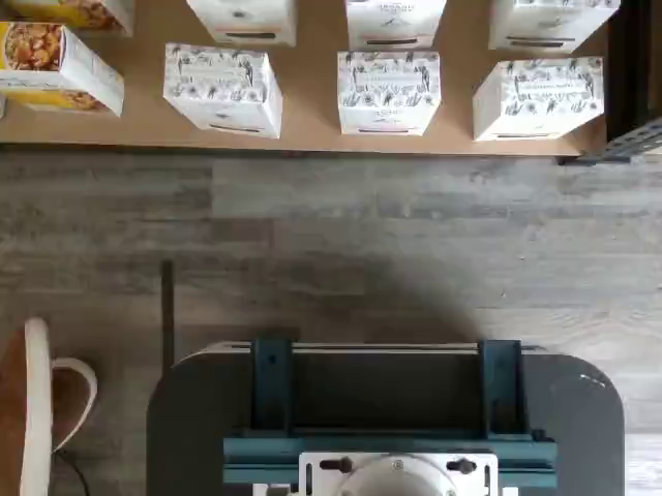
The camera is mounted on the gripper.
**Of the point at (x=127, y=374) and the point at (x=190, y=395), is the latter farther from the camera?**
no

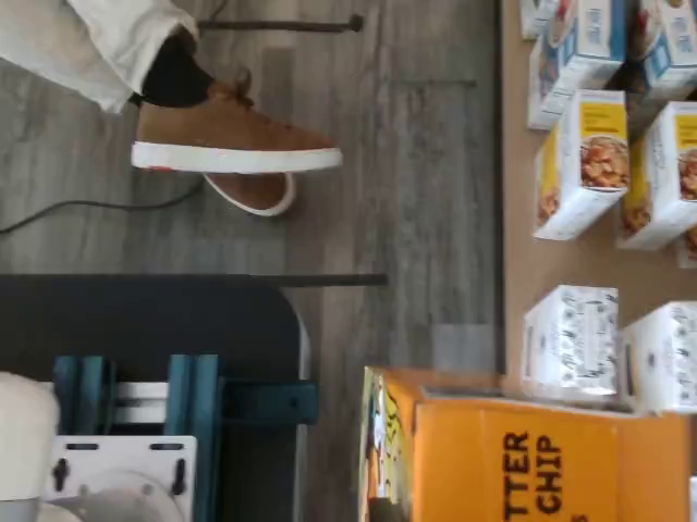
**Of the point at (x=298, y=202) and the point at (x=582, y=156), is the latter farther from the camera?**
no

